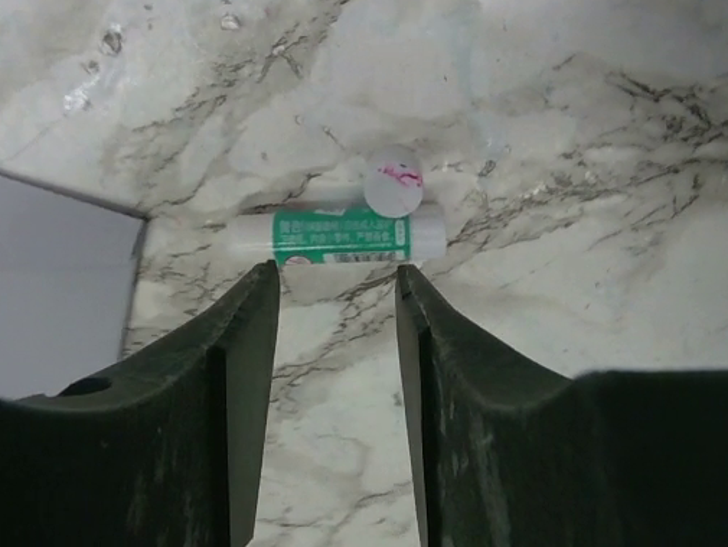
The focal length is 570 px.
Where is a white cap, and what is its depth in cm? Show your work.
Location: (392, 185)
Endpoints: (393, 146), (393, 217)
Size in the image = 217 − 146 = 71 px
True size ≈ 2.5 cm
Distance from the camera = focal length × true size ÷ size in the image = 570 × 2.5 ÷ 71 = 20.1 cm
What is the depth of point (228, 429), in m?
0.092
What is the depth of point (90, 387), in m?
0.074
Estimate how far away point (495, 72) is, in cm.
19.3
